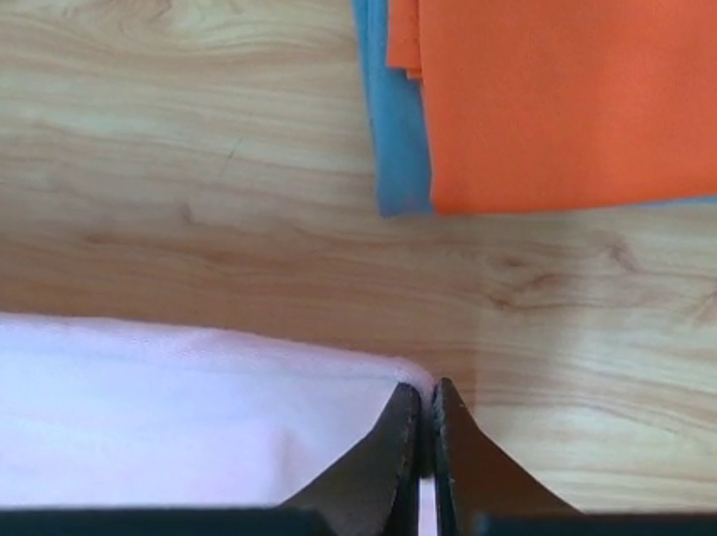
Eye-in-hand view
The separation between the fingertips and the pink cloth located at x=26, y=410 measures two hundred two millimetres.
